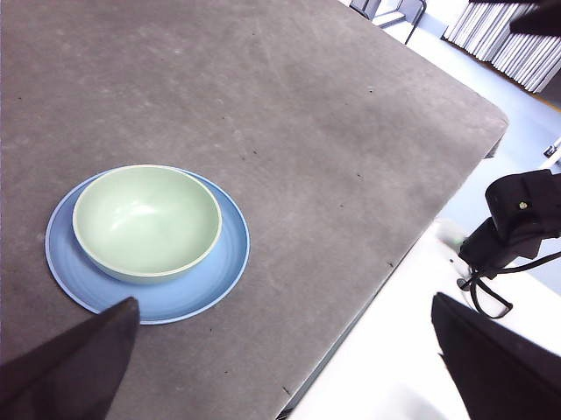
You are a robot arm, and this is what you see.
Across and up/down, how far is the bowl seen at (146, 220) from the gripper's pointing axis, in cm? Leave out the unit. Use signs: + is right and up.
(-15.8, -9.6)

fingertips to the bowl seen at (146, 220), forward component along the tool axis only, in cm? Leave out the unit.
30.9

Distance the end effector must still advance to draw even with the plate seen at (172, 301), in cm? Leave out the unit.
24.0

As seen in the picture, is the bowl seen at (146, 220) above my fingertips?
yes

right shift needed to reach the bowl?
no

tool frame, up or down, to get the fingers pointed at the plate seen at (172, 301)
down

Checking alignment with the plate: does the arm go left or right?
left

